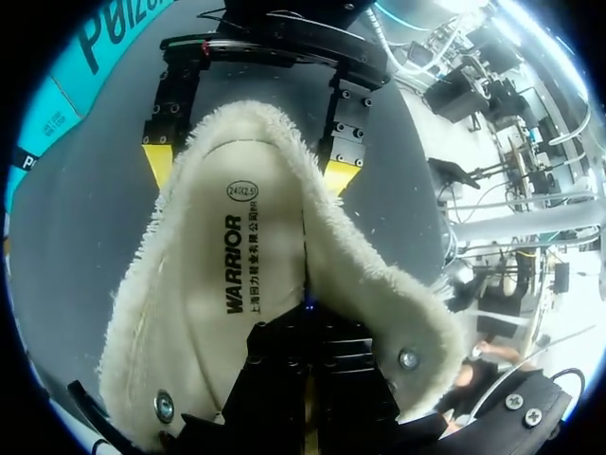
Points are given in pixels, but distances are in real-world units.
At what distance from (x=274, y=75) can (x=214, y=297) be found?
0.186 meters

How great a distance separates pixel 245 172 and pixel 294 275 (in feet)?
0.209

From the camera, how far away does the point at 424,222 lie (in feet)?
0.585

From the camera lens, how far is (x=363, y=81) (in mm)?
83

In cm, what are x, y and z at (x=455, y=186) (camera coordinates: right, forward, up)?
(83.7, 89.4, 27.0)

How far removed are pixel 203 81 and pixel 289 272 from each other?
0.569ft

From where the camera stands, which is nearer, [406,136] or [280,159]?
[280,159]

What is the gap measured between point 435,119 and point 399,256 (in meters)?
2.139

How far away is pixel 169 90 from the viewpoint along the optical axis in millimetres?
63

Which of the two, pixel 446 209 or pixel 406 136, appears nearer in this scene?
pixel 406 136

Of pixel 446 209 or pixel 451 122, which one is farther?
pixel 451 122

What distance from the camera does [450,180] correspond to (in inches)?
30.76

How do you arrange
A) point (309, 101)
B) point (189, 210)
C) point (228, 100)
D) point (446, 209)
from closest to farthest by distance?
point (189, 210) < point (228, 100) < point (309, 101) < point (446, 209)

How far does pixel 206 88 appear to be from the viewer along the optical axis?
4.68 inches

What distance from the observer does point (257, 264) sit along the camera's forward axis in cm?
10.3

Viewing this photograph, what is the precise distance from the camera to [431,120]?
1453 millimetres

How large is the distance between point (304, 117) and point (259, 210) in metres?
0.094

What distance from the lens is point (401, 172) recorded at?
0.174 m

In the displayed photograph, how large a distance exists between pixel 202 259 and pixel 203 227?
0.017 meters

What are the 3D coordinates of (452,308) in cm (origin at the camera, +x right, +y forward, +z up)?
(69.6, 74.2, -36.4)

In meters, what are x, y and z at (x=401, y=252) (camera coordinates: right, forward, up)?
(0.082, 0.163, -0.017)

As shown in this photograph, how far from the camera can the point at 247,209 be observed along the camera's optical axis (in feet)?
0.344

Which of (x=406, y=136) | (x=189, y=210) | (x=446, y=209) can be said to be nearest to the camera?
(x=189, y=210)
